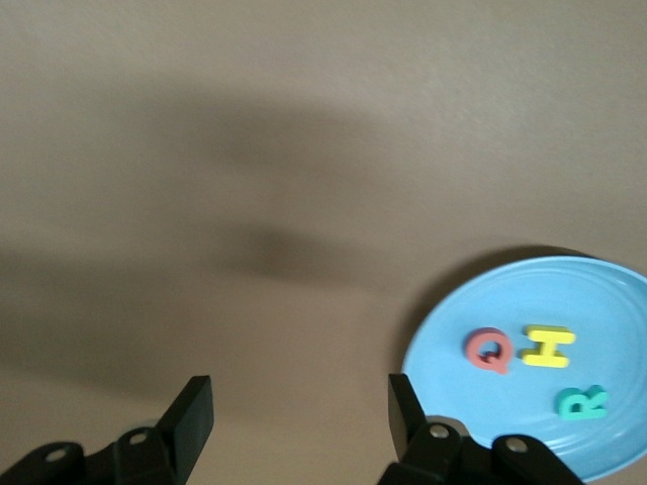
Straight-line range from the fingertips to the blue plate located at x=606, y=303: 9.3 inches.
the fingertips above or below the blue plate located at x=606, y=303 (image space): Below.
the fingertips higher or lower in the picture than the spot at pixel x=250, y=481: Higher.
